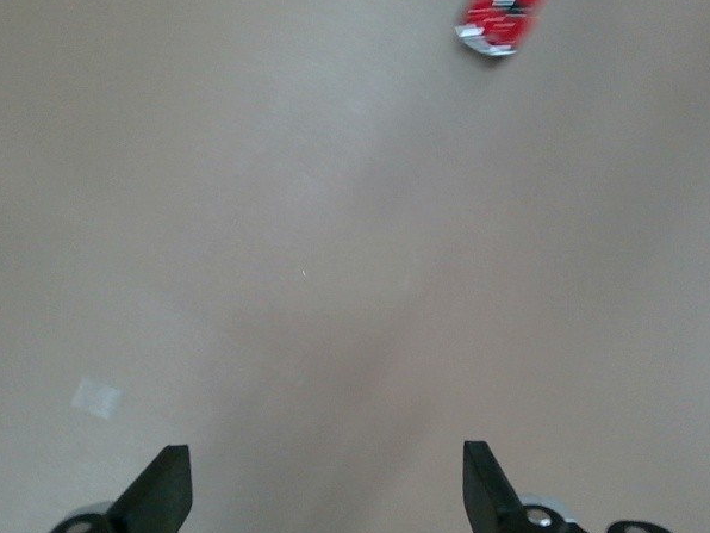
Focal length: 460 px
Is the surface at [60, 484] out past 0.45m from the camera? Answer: no
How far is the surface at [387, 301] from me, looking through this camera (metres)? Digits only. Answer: 0.358
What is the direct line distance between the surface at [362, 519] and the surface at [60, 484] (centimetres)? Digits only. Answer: 23.1
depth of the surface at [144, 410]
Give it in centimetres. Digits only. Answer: 34.2
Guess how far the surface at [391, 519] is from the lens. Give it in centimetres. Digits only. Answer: 36.8
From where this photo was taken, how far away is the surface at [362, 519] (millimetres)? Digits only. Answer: 365
